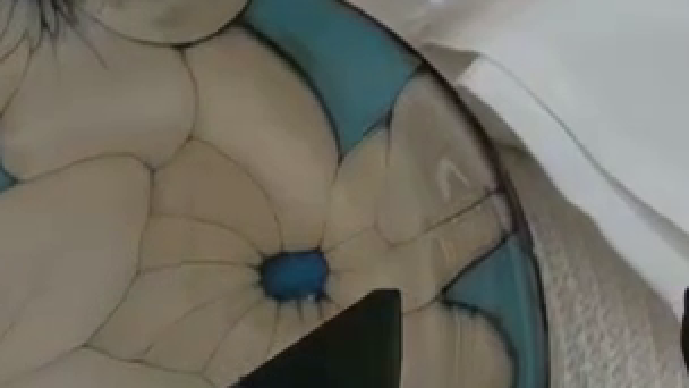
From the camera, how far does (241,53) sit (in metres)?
0.195

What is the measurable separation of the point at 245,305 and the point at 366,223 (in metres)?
0.032

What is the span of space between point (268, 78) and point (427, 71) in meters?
0.044

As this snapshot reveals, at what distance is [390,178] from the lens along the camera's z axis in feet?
0.561

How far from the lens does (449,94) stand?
0.165 m

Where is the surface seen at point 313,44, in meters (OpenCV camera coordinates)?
(-0.007, -0.037, 0.188)

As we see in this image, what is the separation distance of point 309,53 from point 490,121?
49 mm

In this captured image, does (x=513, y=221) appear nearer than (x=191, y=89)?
Yes

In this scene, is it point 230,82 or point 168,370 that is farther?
point 230,82

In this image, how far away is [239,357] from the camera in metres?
0.161

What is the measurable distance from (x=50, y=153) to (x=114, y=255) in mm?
34

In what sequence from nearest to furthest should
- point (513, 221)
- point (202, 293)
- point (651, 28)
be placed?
point (513, 221) → point (202, 293) → point (651, 28)

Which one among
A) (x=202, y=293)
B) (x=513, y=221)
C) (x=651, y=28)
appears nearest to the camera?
(x=513, y=221)

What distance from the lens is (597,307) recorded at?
16.1cm

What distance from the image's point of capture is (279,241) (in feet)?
0.564

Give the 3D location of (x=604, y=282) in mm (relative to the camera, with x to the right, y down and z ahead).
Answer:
(60, 21, 163)

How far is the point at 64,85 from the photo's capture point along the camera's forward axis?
0.200 metres

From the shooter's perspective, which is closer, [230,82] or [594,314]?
[594,314]

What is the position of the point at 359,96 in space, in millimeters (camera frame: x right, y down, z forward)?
(4, -24, 180)

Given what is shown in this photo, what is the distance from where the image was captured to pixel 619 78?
18.8 cm

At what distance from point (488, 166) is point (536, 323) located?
0.036 metres

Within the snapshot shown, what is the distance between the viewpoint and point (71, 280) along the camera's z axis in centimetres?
17.8
